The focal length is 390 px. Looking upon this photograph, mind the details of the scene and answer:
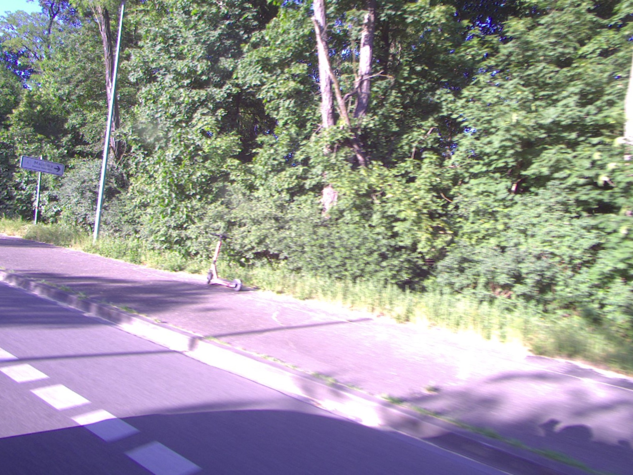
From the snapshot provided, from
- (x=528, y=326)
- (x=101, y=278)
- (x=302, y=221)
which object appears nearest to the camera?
(x=528, y=326)

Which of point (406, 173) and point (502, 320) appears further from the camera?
point (406, 173)

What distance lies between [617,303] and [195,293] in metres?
8.30

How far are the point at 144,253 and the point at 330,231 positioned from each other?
19.6 feet

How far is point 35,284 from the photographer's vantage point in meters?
7.64

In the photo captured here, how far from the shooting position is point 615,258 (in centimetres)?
662

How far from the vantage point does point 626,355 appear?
5.58 metres

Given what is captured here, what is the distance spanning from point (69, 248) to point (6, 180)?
30.3 feet

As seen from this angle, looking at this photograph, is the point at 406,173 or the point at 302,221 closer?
the point at 302,221

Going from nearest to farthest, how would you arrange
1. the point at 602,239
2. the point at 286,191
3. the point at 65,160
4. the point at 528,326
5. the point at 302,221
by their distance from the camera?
the point at 528,326 → the point at 602,239 → the point at 302,221 → the point at 286,191 → the point at 65,160

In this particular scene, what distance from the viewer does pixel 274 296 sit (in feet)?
28.5

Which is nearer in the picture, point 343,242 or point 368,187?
point 343,242

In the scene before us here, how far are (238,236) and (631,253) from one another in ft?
28.2

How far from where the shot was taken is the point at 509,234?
9.02m

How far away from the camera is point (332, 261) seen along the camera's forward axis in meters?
9.16

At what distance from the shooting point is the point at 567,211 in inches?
353

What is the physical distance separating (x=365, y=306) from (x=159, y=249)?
7.58 metres

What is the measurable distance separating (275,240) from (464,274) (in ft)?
15.2

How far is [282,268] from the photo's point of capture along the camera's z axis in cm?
1084

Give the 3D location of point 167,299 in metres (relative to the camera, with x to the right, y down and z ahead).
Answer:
(-2.81, 1.13, 7.39)

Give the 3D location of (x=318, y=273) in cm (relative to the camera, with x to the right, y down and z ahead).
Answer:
(4, 84, 943)

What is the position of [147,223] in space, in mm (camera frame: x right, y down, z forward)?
(-5418, -442, 12636)

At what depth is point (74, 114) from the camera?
2217 centimetres
